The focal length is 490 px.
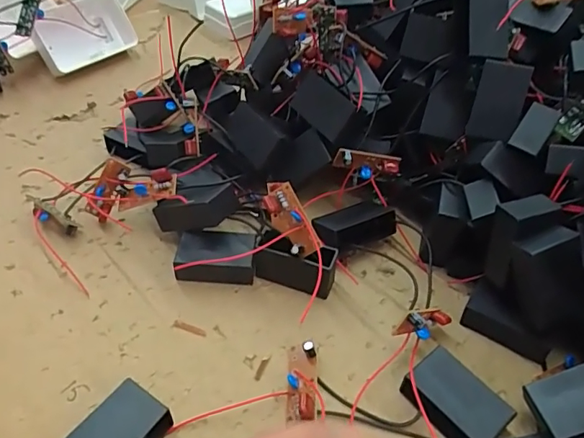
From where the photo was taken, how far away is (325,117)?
33.0 cm

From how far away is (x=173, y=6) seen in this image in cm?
59.0

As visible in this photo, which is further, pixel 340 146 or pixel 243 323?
pixel 340 146

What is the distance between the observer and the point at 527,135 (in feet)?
0.888

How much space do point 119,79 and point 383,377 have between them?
367 mm

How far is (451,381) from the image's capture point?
0.247 metres

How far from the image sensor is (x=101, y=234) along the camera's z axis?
1.084ft

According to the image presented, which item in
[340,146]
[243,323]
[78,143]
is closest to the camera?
[243,323]

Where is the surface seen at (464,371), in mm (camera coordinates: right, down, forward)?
(88, 78, 253)

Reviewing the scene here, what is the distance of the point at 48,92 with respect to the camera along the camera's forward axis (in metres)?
0.456

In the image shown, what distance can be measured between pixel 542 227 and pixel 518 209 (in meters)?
0.015

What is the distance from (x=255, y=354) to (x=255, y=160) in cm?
13.9

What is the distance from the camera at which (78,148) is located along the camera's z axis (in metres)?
0.399

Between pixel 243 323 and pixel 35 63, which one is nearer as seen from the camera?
pixel 243 323

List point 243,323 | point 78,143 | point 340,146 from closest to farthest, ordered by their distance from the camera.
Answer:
point 243,323 → point 340,146 → point 78,143

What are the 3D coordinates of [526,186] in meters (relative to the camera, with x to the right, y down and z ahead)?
(0.131, -0.018, 0.276)

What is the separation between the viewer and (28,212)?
0.343 meters

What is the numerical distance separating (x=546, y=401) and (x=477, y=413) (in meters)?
0.032

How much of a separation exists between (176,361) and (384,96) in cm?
21.3

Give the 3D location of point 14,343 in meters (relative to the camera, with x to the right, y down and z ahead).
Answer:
(-0.151, 0.068, 0.269)

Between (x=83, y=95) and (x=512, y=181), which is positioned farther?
(x=83, y=95)

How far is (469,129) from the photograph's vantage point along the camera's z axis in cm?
31.6

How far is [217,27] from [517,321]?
426mm
